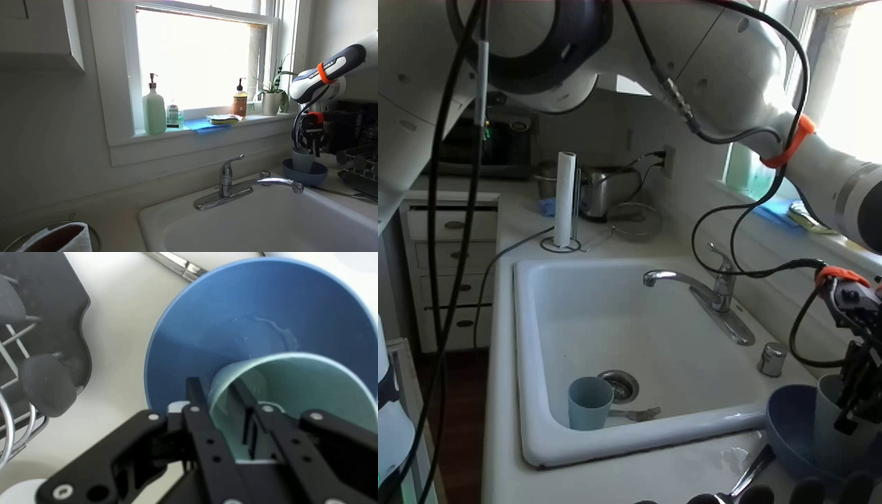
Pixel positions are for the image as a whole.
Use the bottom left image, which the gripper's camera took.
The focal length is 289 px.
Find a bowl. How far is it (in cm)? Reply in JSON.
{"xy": [180, 350], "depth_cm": 25.0}
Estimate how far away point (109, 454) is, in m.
0.097
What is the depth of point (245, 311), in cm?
26.0
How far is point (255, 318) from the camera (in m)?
0.263
